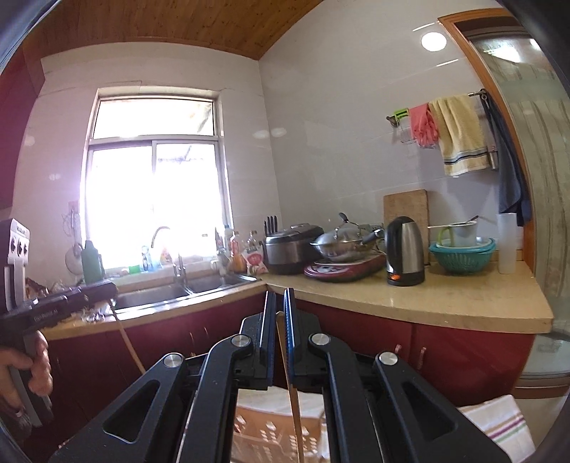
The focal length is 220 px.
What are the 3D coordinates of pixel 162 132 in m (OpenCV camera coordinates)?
(-0.926, -0.895, 1.410)

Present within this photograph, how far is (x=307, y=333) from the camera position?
8.8cm

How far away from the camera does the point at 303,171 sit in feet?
5.16

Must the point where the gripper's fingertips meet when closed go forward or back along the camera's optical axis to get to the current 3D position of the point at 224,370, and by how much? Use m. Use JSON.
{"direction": "back", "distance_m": 0.068}

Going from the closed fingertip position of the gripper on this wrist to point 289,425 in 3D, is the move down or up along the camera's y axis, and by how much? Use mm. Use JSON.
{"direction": "down", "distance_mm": 263}

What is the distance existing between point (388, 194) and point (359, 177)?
21.4cm

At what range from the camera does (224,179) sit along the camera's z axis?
163.4 cm

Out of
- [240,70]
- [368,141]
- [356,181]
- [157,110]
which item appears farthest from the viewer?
[240,70]

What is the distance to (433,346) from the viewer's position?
1.413 feet

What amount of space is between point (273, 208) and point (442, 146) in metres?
1.39

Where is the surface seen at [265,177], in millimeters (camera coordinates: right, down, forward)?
(-106, -568, 1808)

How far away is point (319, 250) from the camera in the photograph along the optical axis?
3.331 ft

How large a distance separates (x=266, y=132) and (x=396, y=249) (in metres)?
1.66

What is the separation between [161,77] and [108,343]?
1.94 metres

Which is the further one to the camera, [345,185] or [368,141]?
[345,185]

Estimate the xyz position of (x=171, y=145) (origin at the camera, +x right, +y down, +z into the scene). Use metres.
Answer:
(-0.846, -0.779, 1.450)

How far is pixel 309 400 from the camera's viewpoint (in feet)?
1.55

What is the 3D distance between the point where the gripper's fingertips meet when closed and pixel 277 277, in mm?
1048

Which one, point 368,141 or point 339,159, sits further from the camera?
point 339,159

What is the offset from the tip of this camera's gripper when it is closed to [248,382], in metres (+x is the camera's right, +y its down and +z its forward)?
(-0.012, 0.012, -0.064)

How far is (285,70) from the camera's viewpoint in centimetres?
150.6

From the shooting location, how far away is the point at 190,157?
5.096ft

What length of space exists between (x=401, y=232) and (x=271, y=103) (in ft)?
5.74

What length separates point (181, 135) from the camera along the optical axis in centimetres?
146.1

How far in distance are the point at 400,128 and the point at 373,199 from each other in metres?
0.44

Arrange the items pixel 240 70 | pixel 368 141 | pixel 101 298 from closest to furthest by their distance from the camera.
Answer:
pixel 101 298, pixel 368 141, pixel 240 70

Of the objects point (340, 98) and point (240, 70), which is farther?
point (240, 70)
